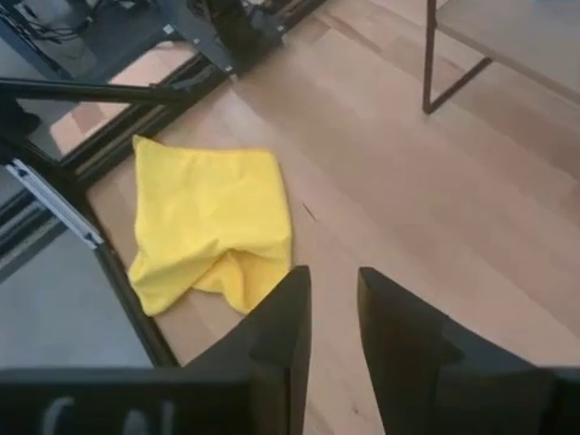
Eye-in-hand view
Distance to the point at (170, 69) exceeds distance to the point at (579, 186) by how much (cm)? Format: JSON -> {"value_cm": 27.7}
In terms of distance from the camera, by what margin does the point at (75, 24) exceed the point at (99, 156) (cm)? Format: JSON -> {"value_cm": 161.3}
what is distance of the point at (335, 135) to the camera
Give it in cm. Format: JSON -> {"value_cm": 53.4}
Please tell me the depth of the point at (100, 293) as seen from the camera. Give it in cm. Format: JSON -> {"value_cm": 55.6}
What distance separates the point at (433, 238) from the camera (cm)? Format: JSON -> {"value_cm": 43.3}
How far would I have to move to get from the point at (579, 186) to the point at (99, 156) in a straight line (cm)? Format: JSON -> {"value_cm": 65.8}
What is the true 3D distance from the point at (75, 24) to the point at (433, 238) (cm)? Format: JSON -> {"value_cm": 253.4}
